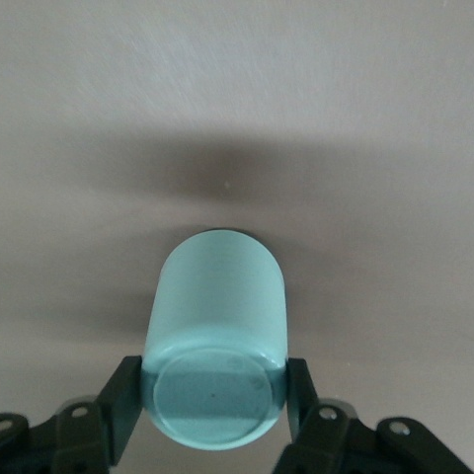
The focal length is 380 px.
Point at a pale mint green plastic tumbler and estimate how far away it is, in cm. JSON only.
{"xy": [216, 341], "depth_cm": 13.4}
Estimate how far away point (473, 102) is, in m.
0.199
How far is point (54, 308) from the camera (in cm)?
22.6
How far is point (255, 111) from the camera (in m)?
0.197
